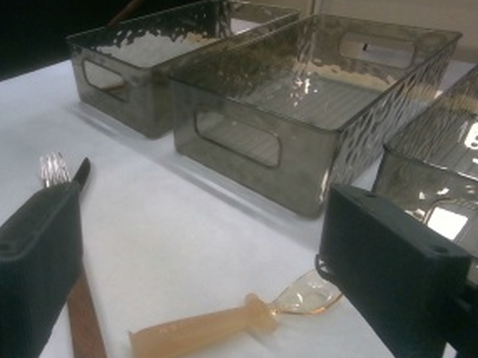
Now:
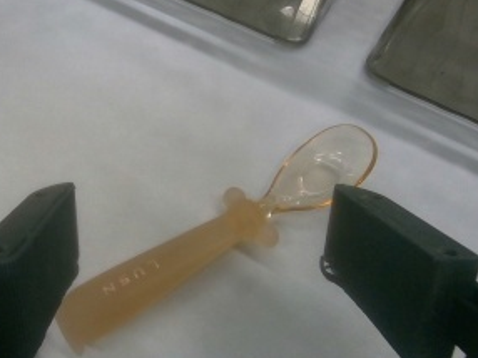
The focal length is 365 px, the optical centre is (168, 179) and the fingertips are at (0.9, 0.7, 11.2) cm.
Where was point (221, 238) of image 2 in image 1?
[239, 320]
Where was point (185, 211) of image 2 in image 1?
[220, 303]
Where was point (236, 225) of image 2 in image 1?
[249, 313]
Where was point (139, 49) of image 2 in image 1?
[207, 208]
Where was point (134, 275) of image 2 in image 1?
[180, 326]
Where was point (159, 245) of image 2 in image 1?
[200, 315]
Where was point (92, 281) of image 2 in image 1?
[154, 327]
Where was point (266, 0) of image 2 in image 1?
[292, 188]
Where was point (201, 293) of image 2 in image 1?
[220, 356]
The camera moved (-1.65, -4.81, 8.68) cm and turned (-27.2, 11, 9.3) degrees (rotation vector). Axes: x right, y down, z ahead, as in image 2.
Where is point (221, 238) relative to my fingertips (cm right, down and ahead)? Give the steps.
Same point in image 1: (239, 320)
Lens distortion: small
Corrected for the turn = (239, 320) rotated by (27.2, -11, -9.3) degrees = (172, 133)
Shift in y = 133 - 238 = -105 px
Pixels from centre = 133 - 179 = -46 px
Depth = (focal length * move down - pixels from centre * move ahead) / shift = (365 * (-4.81) - (-46) * 8.68) / (-105) = (-1755.65 - (-399.28)) / (-105) = -1356.37 / (-105) = 12.9 cm
Right of the camera = (x - centre x) * depth / focal length = (221 - 168) * 12.9 / 365 = 1.9 cm
Down from the camera = (y - centre y) * depth / focal length = (238 - 179) * 12.9 / 365 = 2.1 cm
Offset = (right, down, depth) - fingertips = (1.9, 2.1, 12.9) - (0.9, 0.7, 11.2) = (1.0, 1.4, 1.7) cm
Is that point where the fingertips would close? no
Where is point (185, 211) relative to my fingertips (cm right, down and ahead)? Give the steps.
Same point in image 1: (220, 303)
Lens distortion: small
Corrected for the turn = (220, 303) rotated by (27.2, -11, -9.3) degrees = (152, 121)
Shift in y = 121 - 211 = -90 px
Pixels from centre = 121 - 179 = -58 px
Depth = (focal length * move down - pixels from centre * move ahead) / shift = (365 * (-4.81) - (-58) * 8.68) / (-90) = (-1755.65 - (-503.44)) / (-90) = -1252.21 / (-90) = 13.9 cm
Right of the camera = (x - centre x) * depth / focal length = (185 - 168) * 13.9 / 365 = 0.6 cm
Down from the camera = (y - centre y) * depth / focal length = (211 - 179) * 13.9 / 365 = 1.2 cm
Offset = (right, down, depth) - fingertips = (0.6, 1.2, 13.9) - (0.9, 0.7, 11.2) = (-0.3, 0.5, 2.7) cm
Is that point where the fingertips would close? no
